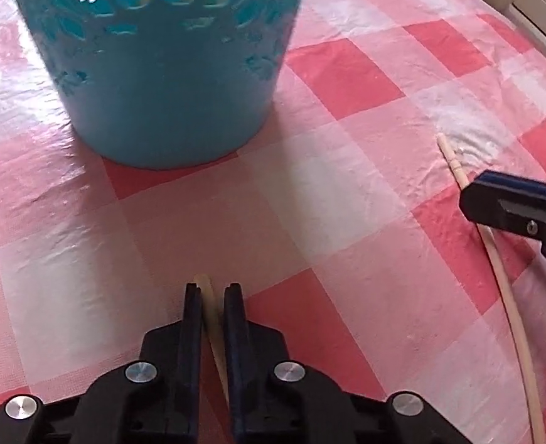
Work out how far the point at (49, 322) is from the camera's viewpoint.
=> 4.5 in
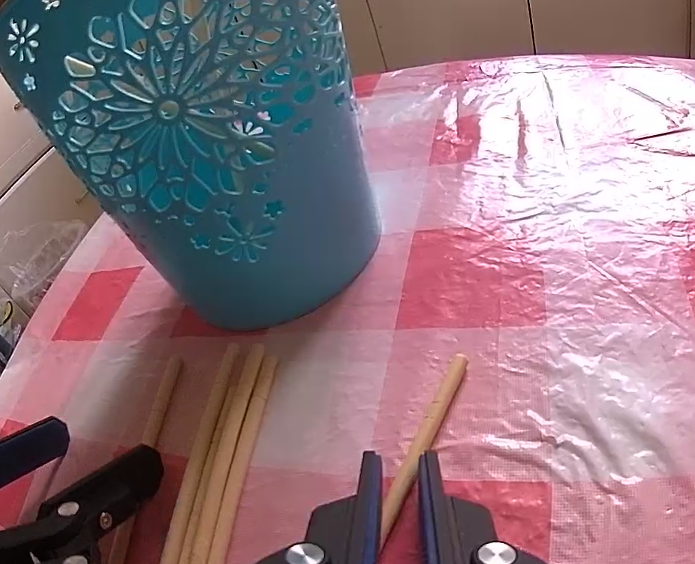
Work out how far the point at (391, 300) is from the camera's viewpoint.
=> 7.0 in
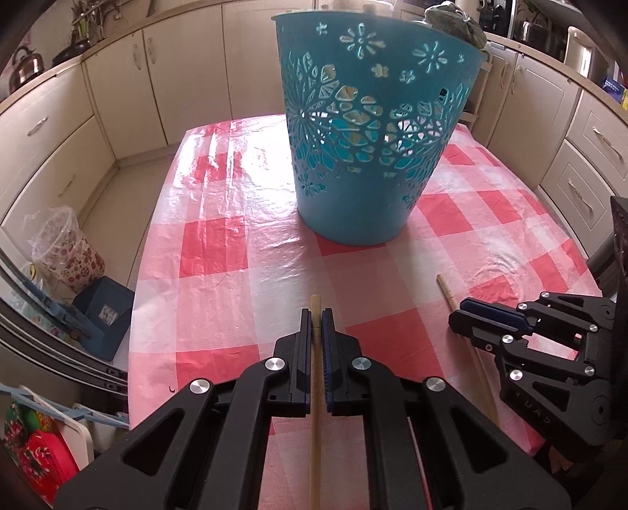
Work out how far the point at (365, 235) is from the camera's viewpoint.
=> 6.9 in
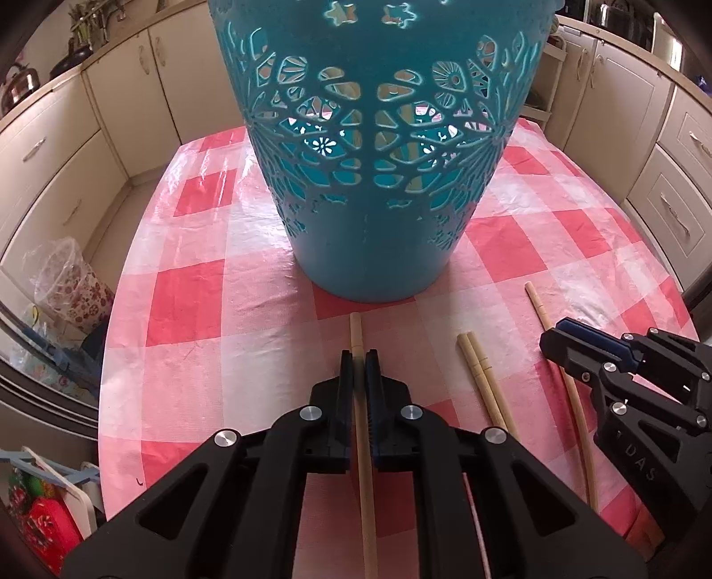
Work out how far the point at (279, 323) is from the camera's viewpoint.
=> 5.6 in
